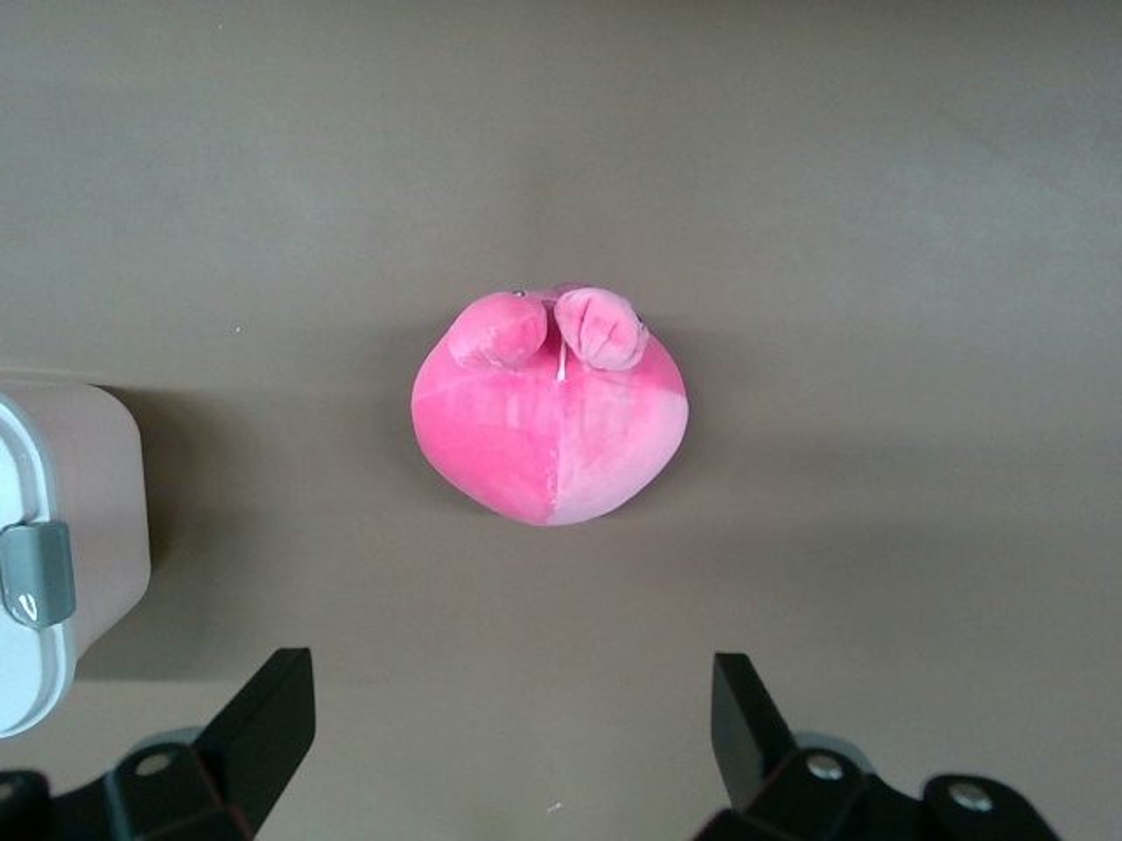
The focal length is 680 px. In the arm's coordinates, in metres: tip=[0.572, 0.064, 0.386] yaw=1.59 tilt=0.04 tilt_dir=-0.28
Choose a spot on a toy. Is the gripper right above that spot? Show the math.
Toy: at (549, 416)
Going straight down, the gripper lands at: (548, 457)
Gap right in the picture ≈ 0.001 m
Gap up in the picture ≈ 0.026 m
Picture right, in the arm's axes = (cos(yaw), sin(yaw)) = (cos(1.59), sin(1.59)) = (-0.019, 1.000)
Picture up, in the arm's axes = (-sin(yaw), cos(yaw)) = (-1.000, -0.019)
Move = gap right × picture right + gap up × picture up = 0.001 × (-0.019, 1.000) + 0.026 × (-1.000, -0.019) = (-0.026, 0.001) m
Target = tip + move = (0.572, 0.064) + (-0.026, 0.001) = (0.546, 0.065) m
Length of the move = √((-0.026)² + 0.001²) = 0.026 m
Lined up (within 0.02 m)? 0.026 ≥ 0.02, so no
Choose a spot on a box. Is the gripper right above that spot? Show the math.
Box: at (63, 561)
Going straight down, the gripper lands at: (548, 457)
Gap right in the picture ≈ -0.303 m
Gap up in the picture ≈ -0.062 m
Picture right, in the arm's axes = (cos(yaw), sin(yaw)) = (cos(1.59), sin(1.59)) = (-0.019, 1.000)
Picture up, in the arm's axes = (-sin(yaw), cos(yaw)) = (-1.000, -0.019)
Move = gap right × picture right + gap up × picture up = -0.303 × (-0.019, 1.000) + (-0.062) × (-1.000, -0.019) = (0.068, -0.302) m
Target = tip + move = (0.572, 0.064) + (0.068, -0.302) = (0.640, -0.238) m
Length of the move = √(0.068² + (-0.302)²) = 0.310 m
Lined up (within 0.02 m)? 0.310 ≥ 0.02, so no
